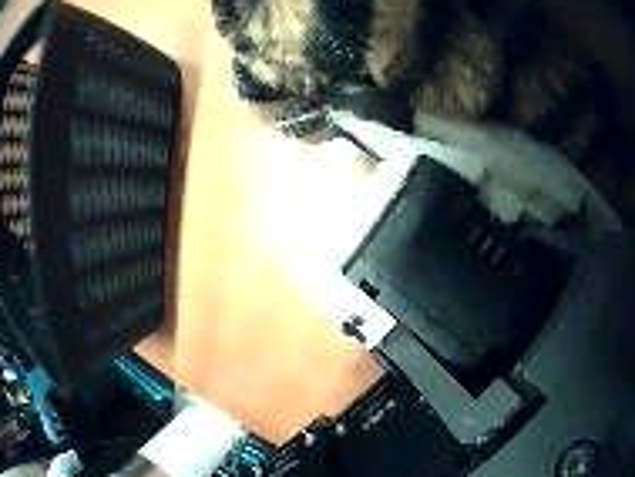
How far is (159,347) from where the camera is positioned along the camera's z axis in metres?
0.272

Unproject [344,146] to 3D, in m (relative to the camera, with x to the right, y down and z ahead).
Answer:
(0.022, -0.068, 0.188)

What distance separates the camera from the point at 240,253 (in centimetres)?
22.1

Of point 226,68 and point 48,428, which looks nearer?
point 226,68

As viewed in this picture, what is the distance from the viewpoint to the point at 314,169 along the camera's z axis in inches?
7.70

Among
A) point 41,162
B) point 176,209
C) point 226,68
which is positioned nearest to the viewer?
point 41,162

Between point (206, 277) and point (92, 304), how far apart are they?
4.47 inches

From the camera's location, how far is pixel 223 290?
0.759 feet

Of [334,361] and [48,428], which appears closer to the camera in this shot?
[334,361]

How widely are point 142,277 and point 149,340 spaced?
135 millimetres

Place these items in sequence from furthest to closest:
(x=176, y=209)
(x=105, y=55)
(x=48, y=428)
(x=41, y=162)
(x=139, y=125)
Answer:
(x=48, y=428)
(x=176, y=209)
(x=139, y=125)
(x=105, y=55)
(x=41, y=162)

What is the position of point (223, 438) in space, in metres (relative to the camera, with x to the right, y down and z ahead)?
(-0.115, 0.283, 0.271)

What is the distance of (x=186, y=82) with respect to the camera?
8.19 inches

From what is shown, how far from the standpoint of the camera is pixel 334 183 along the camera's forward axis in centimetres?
19.4

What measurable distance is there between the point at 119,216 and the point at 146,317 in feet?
0.406

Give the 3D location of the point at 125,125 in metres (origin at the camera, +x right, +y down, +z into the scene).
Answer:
(-0.145, -0.097, 0.155)

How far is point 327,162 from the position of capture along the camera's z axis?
0.192 meters

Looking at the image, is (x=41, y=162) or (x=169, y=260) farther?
(x=169, y=260)

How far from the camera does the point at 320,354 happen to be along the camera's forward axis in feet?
0.709

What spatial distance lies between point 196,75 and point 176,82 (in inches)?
0.82

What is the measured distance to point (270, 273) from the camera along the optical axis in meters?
0.217

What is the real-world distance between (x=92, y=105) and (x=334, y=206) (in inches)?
7.63

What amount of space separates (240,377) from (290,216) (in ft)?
0.608
